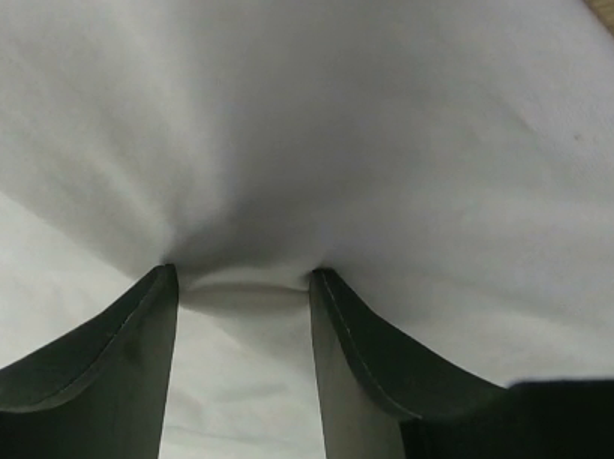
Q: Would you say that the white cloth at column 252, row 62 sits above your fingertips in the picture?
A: yes
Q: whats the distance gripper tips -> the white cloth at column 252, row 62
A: 59 millimetres
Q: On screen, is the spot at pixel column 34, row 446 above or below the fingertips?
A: below
